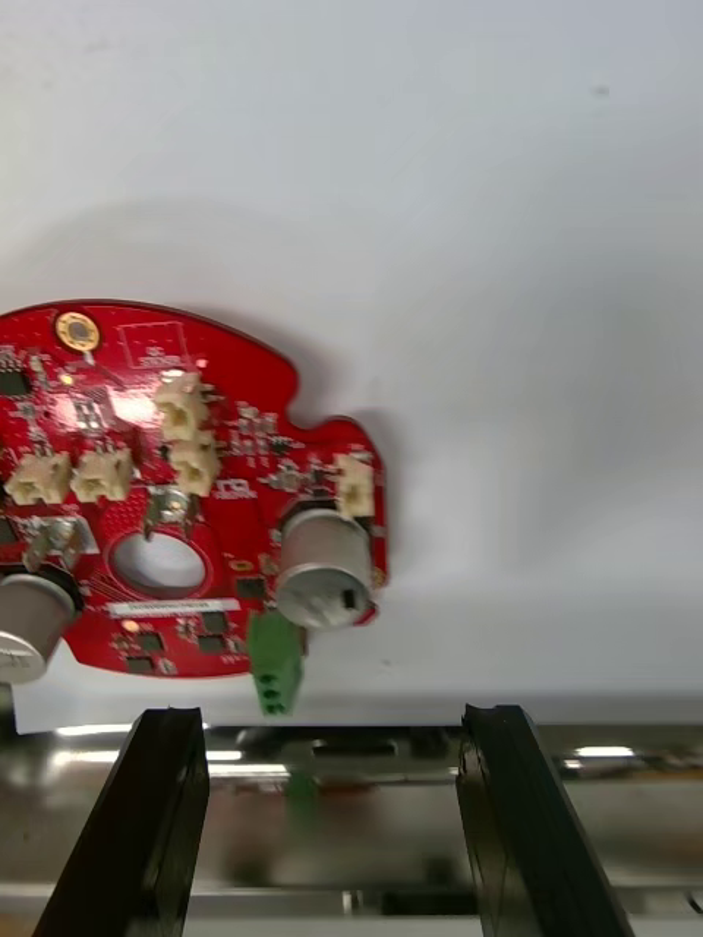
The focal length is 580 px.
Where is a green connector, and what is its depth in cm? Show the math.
Pixel: (274, 649)
Opposite edges: (268, 613), (285, 714)
Span in the image = √((285 - 268)² + (714 - 613)²) = 102 px
Actual span ≈ 2.1 cm
Depth = focal length × actual span / span in the image = 580 × 2.1 / 102 = 11.9 cm
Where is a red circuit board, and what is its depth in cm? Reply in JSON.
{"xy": [264, 466], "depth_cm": 10.0}
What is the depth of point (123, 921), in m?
0.06
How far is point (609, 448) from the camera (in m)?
0.11
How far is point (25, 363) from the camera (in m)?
0.09
